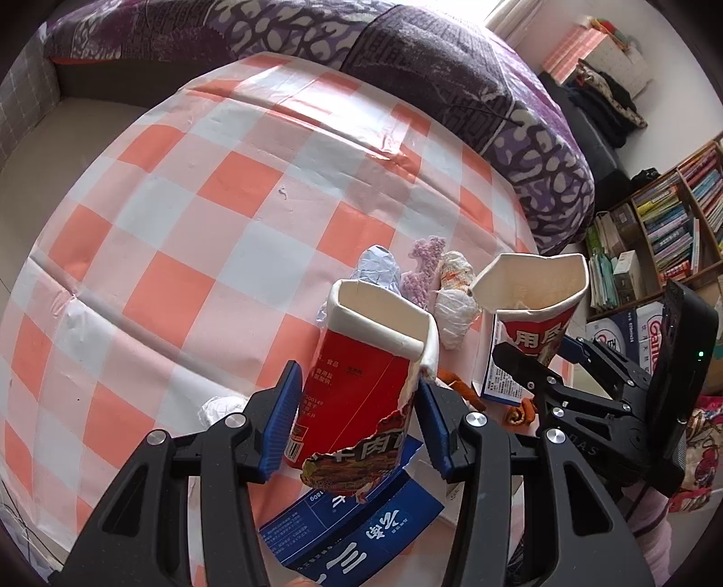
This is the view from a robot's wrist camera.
**Question:** How far into the scene is pixel [433, 434], counting from the camera (cm)?
**Answer:** About 8.0 cm from the camera.

**Question:** Depth reading at pixel [575, 180] (cm)?
**Answer:** Roughly 36.2 cm.

**Question:** Depth estimate for pixel [401, 354], please. (in cm)
**Answer:** Around 9.6 cm.

**Question:** How far is pixel [332, 100] from me, looking through this camera (cm)?
**Answer:** Estimated at 27.2 cm.

**Question:** What's the camera depth reading for pixel [555, 141] (cm)?
**Answer:** About 33.8 cm.

**Question:** Range to pixel [299, 90] (cm)?
**Answer:** Pixel [299, 90] sits about 26.1 cm away.

**Question:** If I drew a straight line from pixel [332, 100] to pixel [433, 434], how long would it be (cm)?
**Answer:** The distance is about 34.6 cm.

**Question:** What's the as-the-crow-flies distance from pixel [555, 141] to pixel [575, 180] (cm)?
**Answer:** About 8.5 cm.

